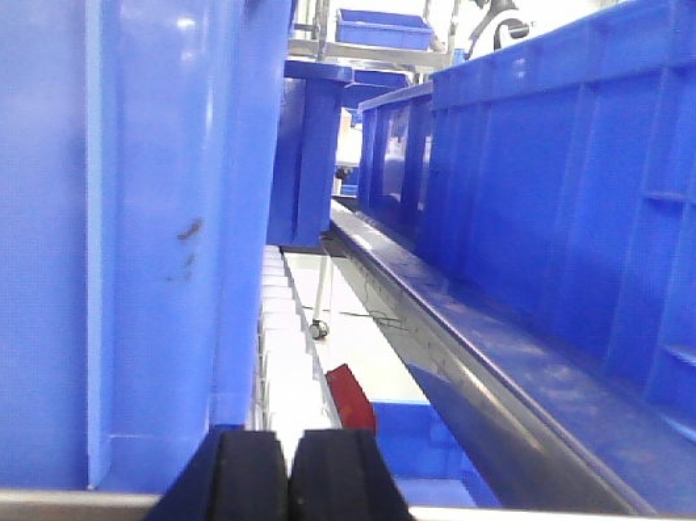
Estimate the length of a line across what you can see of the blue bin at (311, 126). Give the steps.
True size ≈ 17.8 cm
Endpoints: (299, 245), (319, 63)
Size in pixels = √((319 - 299)² + (245 - 63)²) = 183 px
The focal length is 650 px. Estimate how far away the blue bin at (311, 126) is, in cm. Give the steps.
Distance = focal length × true size / size in pixels = 650 × 17.8 / 183 = 63.2 cm
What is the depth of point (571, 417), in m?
0.272
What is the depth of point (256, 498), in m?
0.089
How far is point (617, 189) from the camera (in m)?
0.280
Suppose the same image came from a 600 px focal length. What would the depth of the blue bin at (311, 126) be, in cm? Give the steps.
Distance = focal length × true size / size in pixels = 600 × 17.8 / 183 = 58.4 cm
